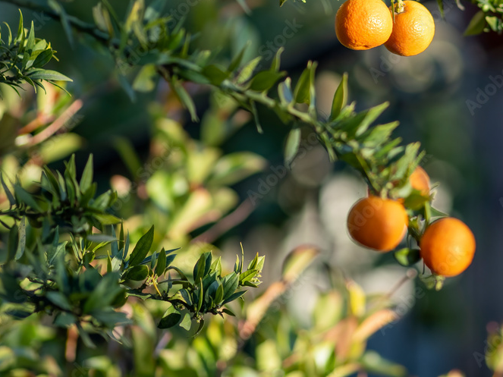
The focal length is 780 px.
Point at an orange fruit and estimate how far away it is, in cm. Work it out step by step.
Location: (447, 246)
Edges: (445, 275), (450, 217)
Span in pixels = sqrt((450 - 445)^2 + (275 - 217)^2) = 58 px
Physical span ≈ 4.6 cm
Depth = focal length * physical span / span in pixels = 780 * 4.6 / 58 = 61.9 cm
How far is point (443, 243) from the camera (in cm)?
60.8
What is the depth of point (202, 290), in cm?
52.8
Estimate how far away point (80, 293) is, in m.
0.487
